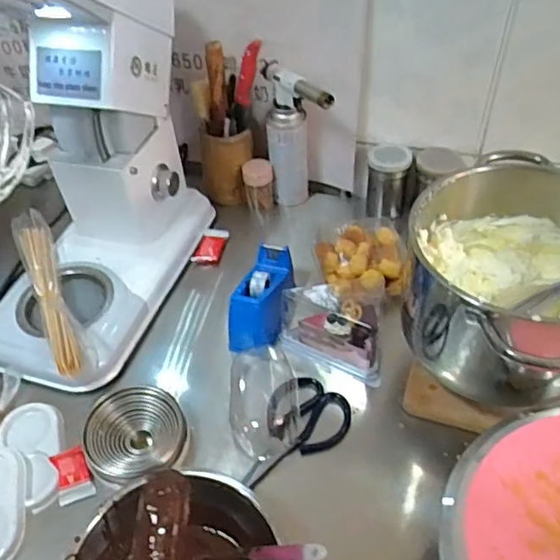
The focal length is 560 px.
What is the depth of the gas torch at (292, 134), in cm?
90.0
